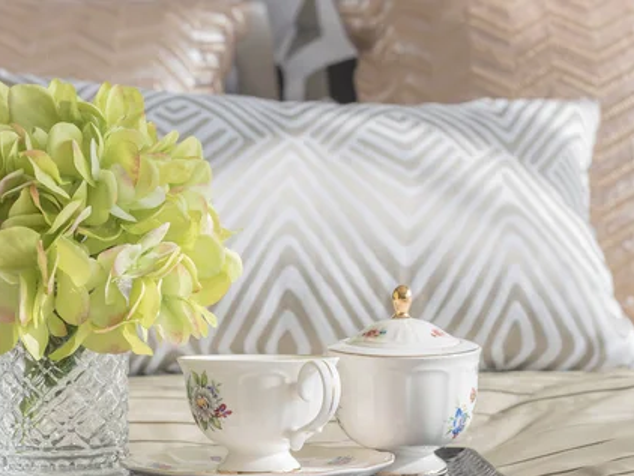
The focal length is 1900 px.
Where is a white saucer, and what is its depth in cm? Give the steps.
Position in the image: (214, 454)
Edge pixels: (126, 466), (391, 460)
Apparent size = sqrt((391 - 126)^2 + (466 - 460)^2) = 265 px
Real size: about 14.8 cm
Depth = focal length * real size / apparent size = 1900 * 14.8 / 265 = 106.1 cm
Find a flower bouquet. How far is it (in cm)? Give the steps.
Position in the image: (63, 253)
Edge pixels: (42, 87), (90, 469)
Apparent size = sqrt((90 - 42)^2 + (469 - 87)^2) = 385 px
Real size: about 20.5 cm
Depth = focal length * real size / apparent size = 1900 * 20.5 / 385 = 101.2 cm
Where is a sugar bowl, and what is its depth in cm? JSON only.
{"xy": [406, 389], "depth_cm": 106.8}
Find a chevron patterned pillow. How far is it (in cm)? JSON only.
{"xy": [404, 225], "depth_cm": 146.2}
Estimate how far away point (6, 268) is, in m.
0.985
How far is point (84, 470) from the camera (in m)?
1.037
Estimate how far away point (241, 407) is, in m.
1.031
